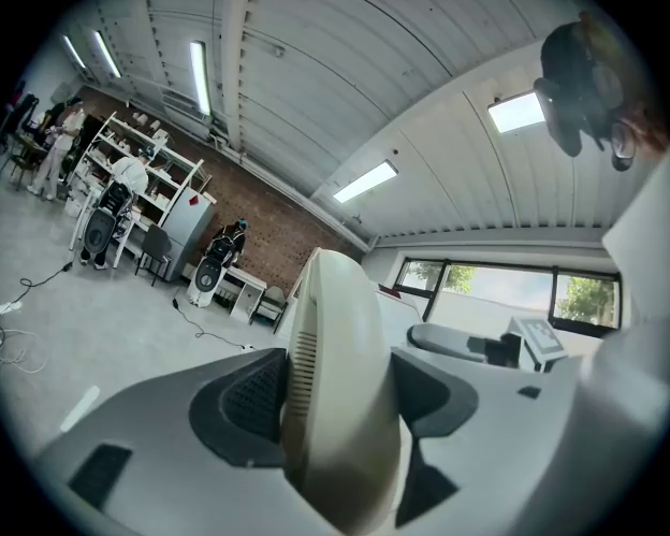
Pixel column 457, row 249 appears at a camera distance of 2.1 m.
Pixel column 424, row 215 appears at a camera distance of 2.3 m.
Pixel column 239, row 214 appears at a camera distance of 2.8 m.
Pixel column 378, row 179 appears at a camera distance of 1.7 m.
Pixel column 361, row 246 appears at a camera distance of 3.8 m.
